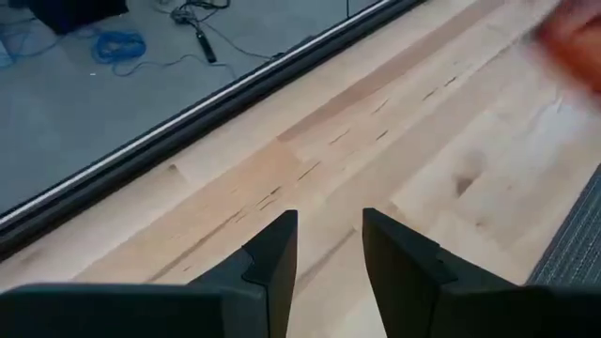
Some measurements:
Tell me if pixel (114, 130) is beyond 4 m from the camera.
Answer:
no
camera to the planks located at (376, 178) distance pls
Answer:
0.313 m
How far is pixel (93, 14) from me, looking through this camera?
Answer:
2.052 m
